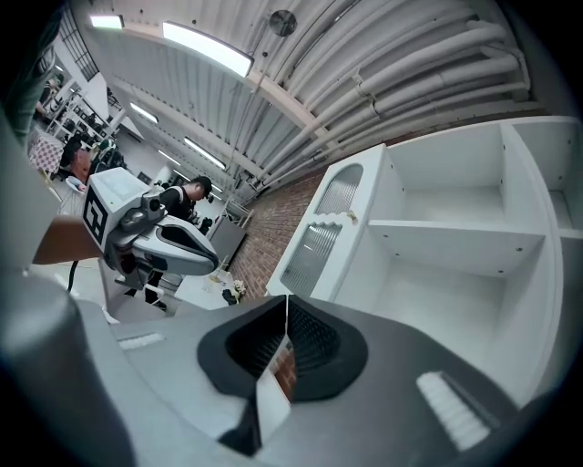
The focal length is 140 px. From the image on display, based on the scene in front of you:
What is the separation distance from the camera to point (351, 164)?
522mm

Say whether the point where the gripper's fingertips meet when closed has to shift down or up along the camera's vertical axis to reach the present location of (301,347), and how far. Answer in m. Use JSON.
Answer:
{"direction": "down", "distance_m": 0.030}

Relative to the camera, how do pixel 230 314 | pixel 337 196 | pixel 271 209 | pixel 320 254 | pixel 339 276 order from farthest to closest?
pixel 271 209
pixel 337 196
pixel 320 254
pixel 339 276
pixel 230 314

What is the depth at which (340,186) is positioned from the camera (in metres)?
0.522

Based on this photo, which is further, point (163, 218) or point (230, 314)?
point (163, 218)

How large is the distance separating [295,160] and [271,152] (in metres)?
1.051

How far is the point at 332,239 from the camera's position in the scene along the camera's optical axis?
1.367 ft

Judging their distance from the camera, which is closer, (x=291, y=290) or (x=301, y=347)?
(x=301, y=347)

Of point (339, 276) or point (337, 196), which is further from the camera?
point (337, 196)

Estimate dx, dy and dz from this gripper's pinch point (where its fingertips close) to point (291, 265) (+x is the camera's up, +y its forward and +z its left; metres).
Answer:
(-0.085, 0.408, -0.016)

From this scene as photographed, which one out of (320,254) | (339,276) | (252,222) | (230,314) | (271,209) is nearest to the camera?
(230,314)

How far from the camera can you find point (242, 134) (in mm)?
2284

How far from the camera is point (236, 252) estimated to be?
8.874ft

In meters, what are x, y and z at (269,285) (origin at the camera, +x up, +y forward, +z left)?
(-0.234, 0.556, 0.085)

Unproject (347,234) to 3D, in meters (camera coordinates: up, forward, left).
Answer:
(-0.015, 0.351, -0.154)

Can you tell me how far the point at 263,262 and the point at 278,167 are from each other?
1.549 metres

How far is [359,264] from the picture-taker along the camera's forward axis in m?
0.336

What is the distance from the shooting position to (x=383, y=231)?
0.325m

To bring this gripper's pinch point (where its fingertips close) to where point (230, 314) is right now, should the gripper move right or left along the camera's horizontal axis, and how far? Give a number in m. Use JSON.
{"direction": "left", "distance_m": 0.026}

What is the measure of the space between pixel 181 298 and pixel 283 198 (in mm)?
1793

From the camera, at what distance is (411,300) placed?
31.9 cm

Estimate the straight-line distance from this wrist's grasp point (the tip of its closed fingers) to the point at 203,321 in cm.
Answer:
6.3

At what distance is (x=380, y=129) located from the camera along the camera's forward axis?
817 mm

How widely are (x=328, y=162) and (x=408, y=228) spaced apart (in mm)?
1460

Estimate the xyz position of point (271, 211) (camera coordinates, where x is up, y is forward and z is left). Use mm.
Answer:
(307, 2304, 311)

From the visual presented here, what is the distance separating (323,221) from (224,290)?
1.429 m

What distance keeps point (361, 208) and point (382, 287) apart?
299 mm
